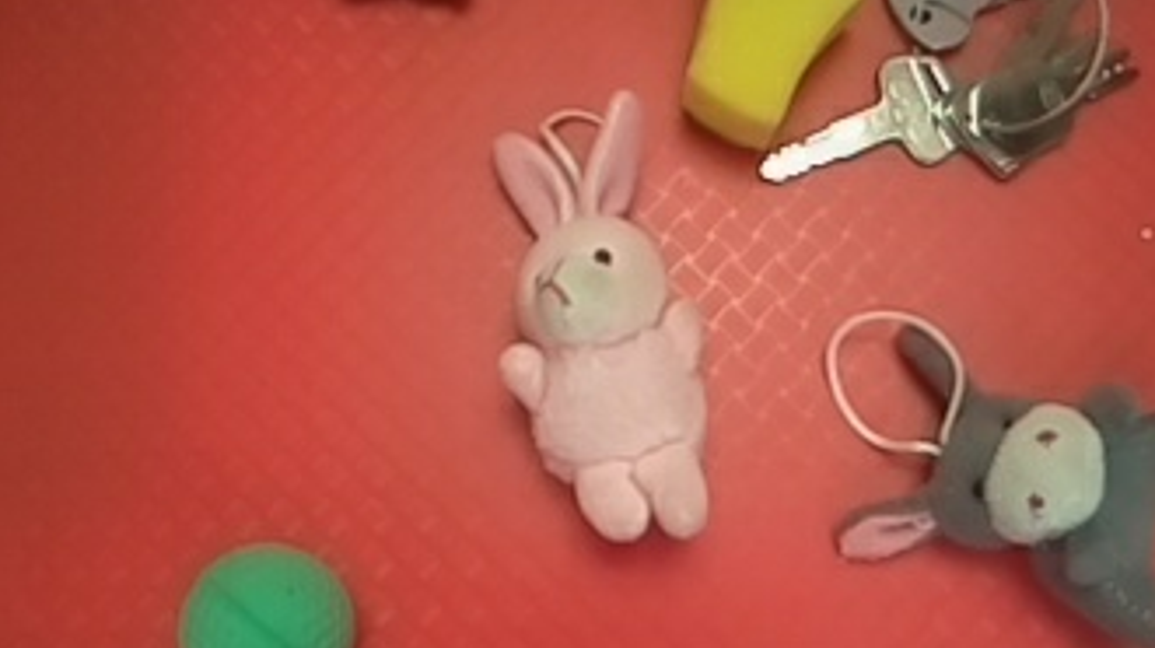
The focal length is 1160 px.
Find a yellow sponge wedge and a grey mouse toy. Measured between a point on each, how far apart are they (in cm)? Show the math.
Yellow sponge wedge: at (771, 12), depth ≈ 27.8 cm
Grey mouse toy: at (1051, 481), depth ≈ 26.7 cm
Offset in the image plane ≈ 13.0 cm
Depth offset = 27.8 − 26.7 = 1.1 cm
Total distance = √(offset in the image plane² + depth offset²) = √(13.0² + 1.1²) = 13.0 cm
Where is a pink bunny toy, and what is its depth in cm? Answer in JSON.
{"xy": [600, 331], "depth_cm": 25.9}
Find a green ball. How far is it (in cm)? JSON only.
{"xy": [267, 628], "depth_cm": 26.1}
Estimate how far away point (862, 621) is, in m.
0.28
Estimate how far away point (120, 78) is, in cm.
29.8
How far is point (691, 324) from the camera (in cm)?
27.1
